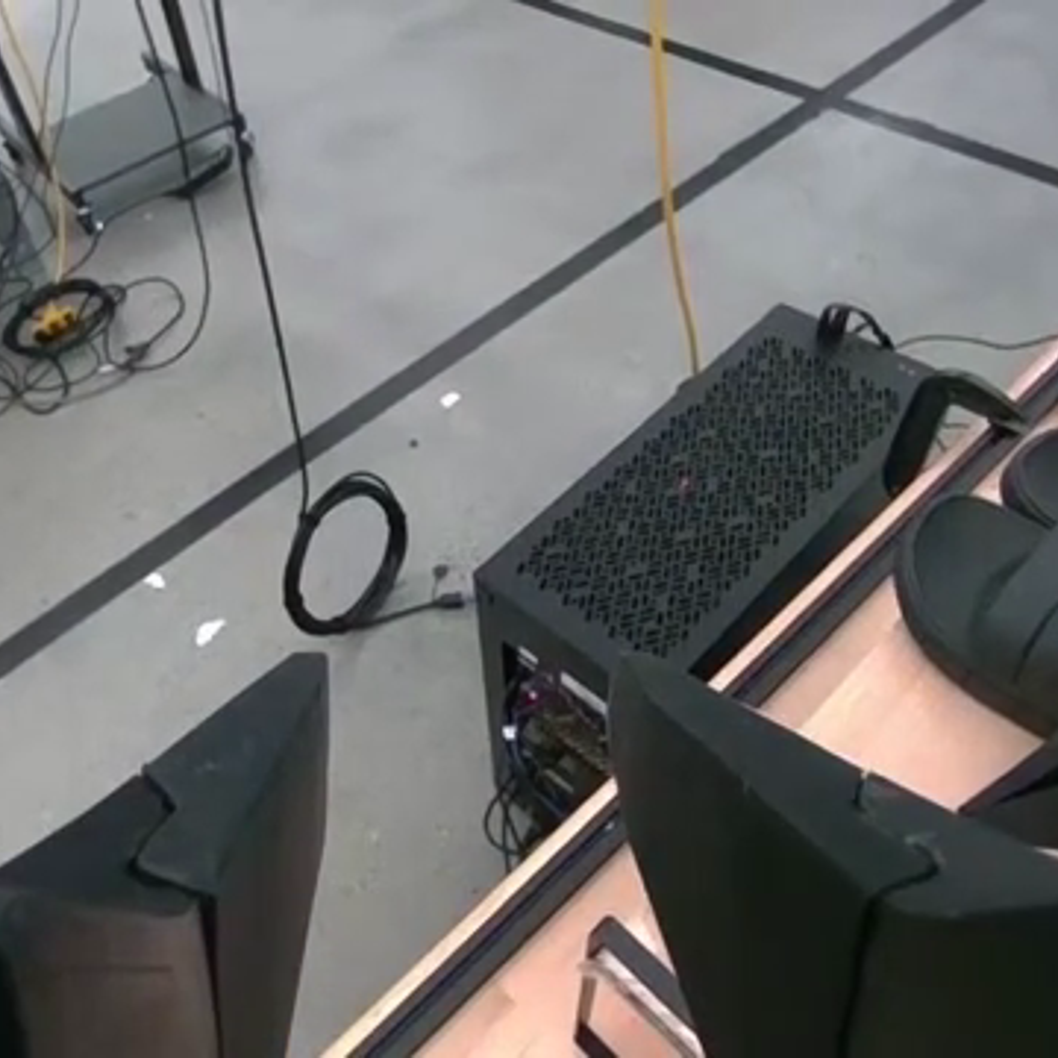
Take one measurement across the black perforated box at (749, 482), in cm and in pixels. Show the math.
Actual size: about 65.4 cm
Edge pixels: (491, 714), (894, 354)
Apparent size = sqrt((894 - 491)^2 + (714 - 354)^2) = 540 px
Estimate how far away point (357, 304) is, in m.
2.302
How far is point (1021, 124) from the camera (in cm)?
244.4
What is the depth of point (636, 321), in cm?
213.5
